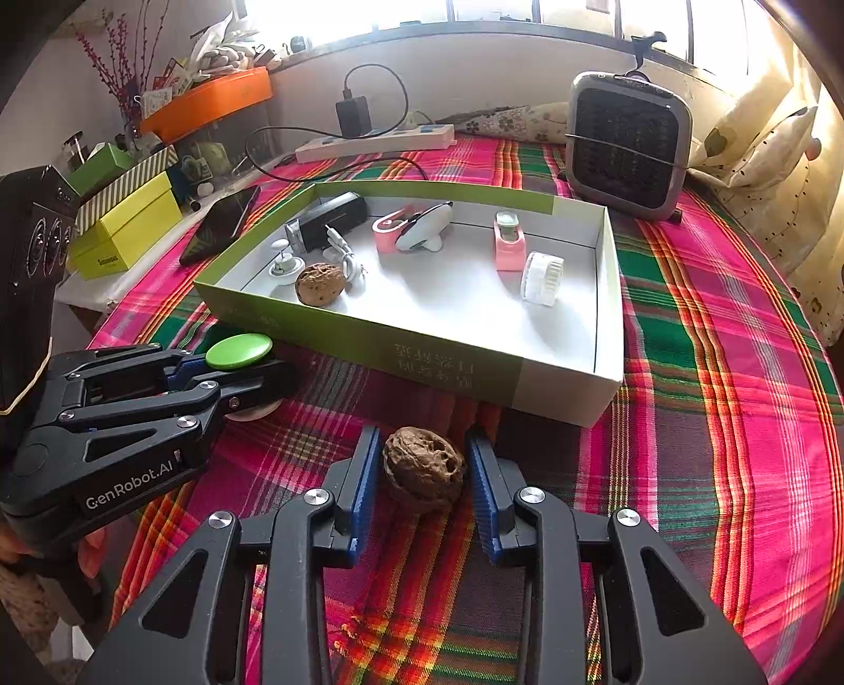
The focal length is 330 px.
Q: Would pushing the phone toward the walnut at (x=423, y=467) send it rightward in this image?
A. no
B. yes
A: B
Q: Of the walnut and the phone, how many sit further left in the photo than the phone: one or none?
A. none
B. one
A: A
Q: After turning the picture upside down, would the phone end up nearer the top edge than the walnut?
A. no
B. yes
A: A
